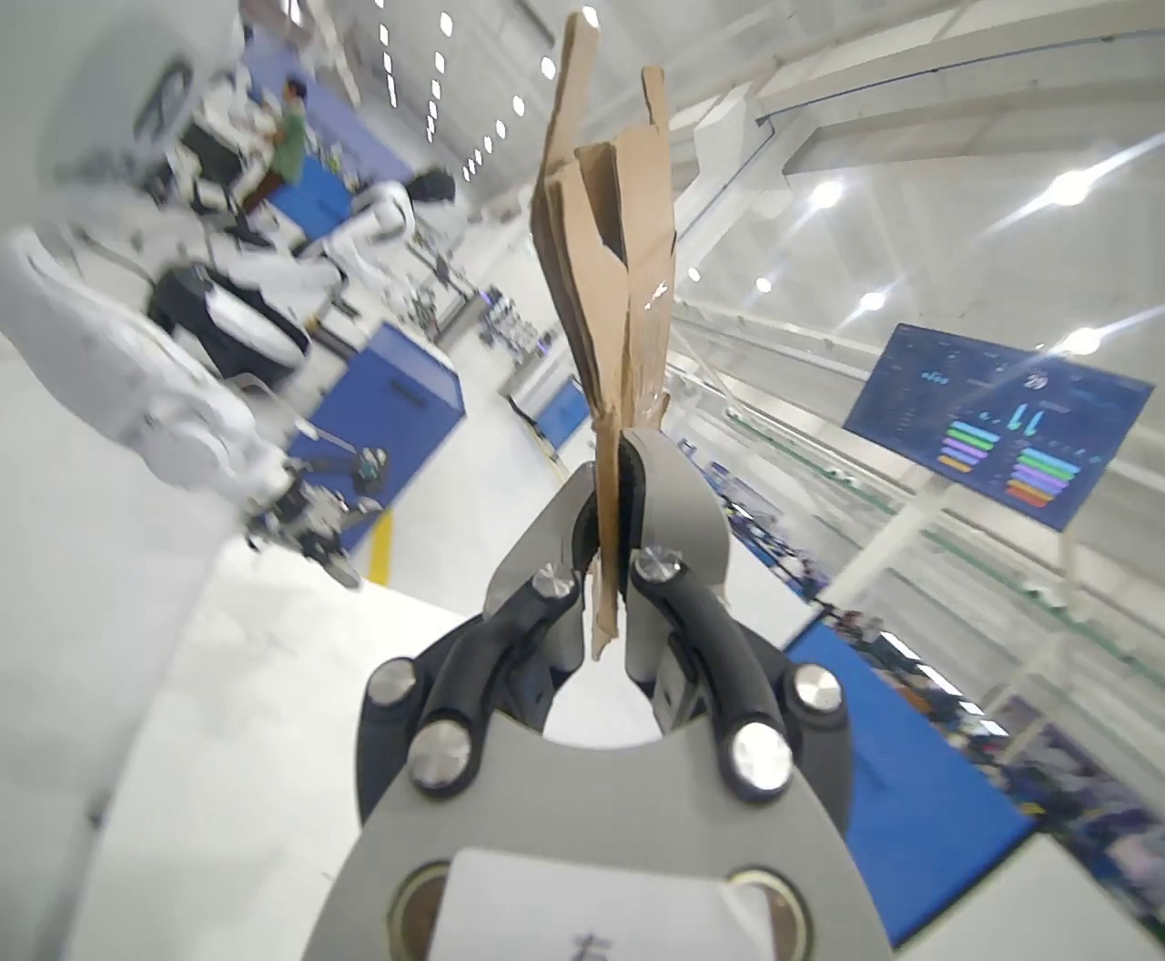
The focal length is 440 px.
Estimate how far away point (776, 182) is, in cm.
456.1
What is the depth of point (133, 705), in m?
0.410
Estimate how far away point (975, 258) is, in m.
3.451
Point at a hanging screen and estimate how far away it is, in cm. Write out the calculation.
Position in the image: (1003, 421)
Edges: (960, 484), (1025, 351)
Span in pixels = sqrt((1025 - 960)^2 + (484 - 351)^2) = 148 px
Real span ≈ 87.4 cm
Distance = focal length * real span / span in pixels = 440 * 87.4 / 148 = 259.8 cm
